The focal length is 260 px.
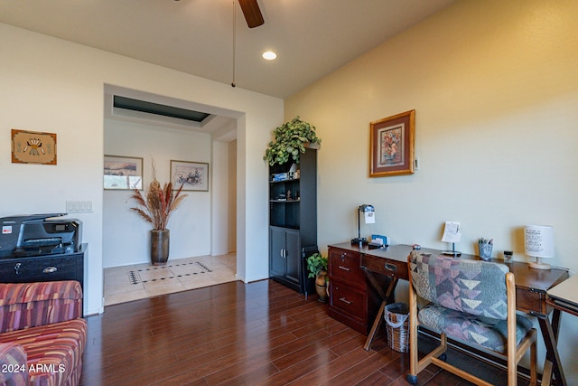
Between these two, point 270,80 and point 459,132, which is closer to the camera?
point 459,132

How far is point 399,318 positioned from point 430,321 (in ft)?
1.38

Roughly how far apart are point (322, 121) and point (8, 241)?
3.42m

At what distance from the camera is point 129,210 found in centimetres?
479

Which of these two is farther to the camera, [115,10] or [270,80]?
[270,80]

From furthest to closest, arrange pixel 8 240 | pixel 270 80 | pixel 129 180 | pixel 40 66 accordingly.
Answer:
1. pixel 129 180
2. pixel 270 80
3. pixel 40 66
4. pixel 8 240

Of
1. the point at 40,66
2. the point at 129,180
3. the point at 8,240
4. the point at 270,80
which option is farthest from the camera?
the point at 129,180

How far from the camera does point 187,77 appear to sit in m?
3.35

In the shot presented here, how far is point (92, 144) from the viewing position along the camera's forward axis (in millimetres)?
2787

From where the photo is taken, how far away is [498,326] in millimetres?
1512

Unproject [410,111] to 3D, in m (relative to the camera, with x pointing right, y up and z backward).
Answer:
(1.18, 0.79, -2.49)

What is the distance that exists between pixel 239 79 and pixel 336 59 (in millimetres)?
1309

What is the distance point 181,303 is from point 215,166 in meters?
3.14

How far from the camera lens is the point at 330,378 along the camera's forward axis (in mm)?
1791

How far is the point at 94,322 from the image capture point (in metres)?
2.59

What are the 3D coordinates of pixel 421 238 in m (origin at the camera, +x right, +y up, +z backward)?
(1.25, -0.43, -2.43)

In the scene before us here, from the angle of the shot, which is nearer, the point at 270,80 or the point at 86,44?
the point at 86,44

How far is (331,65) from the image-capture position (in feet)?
10.5

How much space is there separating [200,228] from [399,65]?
4.64 meters

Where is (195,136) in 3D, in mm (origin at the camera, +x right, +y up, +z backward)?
(-1978, 1185, -5453)

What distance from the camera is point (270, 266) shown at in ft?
13.2

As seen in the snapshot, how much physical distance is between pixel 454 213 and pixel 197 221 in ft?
15.4

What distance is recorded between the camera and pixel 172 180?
17.0 ft
